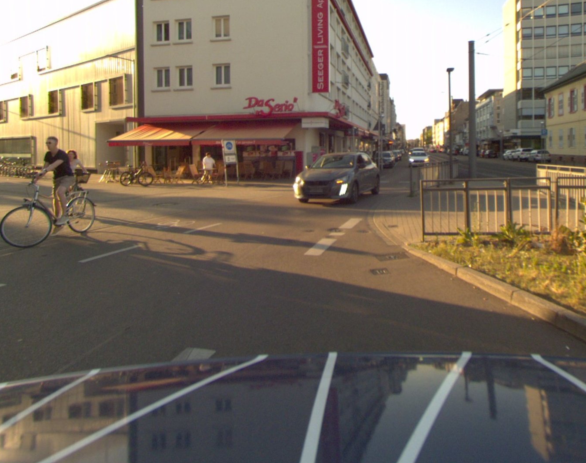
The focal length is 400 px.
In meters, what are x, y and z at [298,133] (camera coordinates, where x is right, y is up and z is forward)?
(0.38, 5.54, 21.96)

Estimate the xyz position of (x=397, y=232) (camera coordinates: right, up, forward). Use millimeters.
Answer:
(2092, -12, 7763)

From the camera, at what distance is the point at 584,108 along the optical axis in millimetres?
35394

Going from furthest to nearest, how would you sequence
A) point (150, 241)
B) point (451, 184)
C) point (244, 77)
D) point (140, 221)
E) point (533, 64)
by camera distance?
point (533, 64), point (244, 77), point (451, 184), point (140, 221), point (150, 241)

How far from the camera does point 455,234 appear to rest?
720 cm

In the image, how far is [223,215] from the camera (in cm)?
1052

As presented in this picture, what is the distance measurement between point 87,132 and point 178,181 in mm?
11675

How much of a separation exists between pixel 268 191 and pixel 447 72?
8.55 meters

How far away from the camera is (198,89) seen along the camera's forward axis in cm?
2317

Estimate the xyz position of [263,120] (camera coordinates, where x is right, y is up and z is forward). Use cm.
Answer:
(-163, 627, 2207)

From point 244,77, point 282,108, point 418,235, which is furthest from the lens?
point 244,77

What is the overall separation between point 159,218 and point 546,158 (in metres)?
42.5

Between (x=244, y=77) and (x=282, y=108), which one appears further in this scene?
(x=244, y=77)

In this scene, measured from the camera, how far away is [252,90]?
22.2 meters

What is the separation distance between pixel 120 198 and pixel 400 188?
36.2 feet

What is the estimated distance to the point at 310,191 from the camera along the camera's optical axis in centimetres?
1054

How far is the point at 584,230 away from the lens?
533cm

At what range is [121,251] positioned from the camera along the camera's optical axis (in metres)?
7.30

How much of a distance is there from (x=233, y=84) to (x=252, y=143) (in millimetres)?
5545

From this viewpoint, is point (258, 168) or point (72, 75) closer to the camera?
point (258, 168)

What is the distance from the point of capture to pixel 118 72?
84.6ft

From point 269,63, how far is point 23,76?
26.3 meters

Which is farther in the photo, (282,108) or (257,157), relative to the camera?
(257,157)
